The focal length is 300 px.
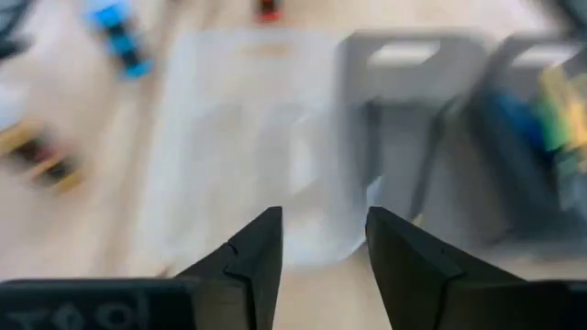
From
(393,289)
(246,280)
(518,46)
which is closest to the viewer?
(246,280)

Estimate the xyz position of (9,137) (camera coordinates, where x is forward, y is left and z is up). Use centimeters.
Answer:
(23.3, 22.5, 2.3)

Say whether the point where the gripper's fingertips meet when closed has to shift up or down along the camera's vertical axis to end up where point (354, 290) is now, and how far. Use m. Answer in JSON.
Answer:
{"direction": "down", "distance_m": 0.082}

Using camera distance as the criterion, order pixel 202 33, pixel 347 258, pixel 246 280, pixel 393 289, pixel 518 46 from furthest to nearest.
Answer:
pixel 202 33 > pixel 518 46 > pixel 347 258 > pixel 393 289 > pixel 246 280

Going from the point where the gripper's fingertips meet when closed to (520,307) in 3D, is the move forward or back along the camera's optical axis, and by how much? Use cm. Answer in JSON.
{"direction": "back", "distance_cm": 6.7}

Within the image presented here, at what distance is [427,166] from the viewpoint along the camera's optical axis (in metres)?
0.308

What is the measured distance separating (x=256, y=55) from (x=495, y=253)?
33.6 centimetres

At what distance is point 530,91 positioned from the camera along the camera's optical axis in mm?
298

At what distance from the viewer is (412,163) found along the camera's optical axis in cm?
30.9

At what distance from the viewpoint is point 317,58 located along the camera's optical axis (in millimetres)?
387

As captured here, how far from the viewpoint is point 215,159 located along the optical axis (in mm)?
299

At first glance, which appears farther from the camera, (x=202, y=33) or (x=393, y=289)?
(x=202, y=33)

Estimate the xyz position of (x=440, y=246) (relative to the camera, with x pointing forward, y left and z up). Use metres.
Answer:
(0.073, -0.036, -0.020)

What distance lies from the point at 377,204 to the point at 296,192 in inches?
3.05

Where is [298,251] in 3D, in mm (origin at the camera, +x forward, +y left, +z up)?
(256, -3, -73)

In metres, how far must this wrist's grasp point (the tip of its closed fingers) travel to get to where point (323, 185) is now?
0.182

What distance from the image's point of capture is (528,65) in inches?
12.01

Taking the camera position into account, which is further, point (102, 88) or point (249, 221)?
point (102, 88)

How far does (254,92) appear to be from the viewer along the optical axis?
349mm

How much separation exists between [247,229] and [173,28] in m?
0.401

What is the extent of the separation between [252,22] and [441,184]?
325 millimetres

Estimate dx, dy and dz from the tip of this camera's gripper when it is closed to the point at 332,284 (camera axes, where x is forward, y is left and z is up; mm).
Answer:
(134, -20, -78)

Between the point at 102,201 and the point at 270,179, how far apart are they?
0.504 ft

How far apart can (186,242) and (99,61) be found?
0.853ft

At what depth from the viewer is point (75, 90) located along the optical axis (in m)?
0.332

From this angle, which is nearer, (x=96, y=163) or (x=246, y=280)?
(x=246, y=280)

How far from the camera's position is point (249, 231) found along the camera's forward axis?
0.271ft
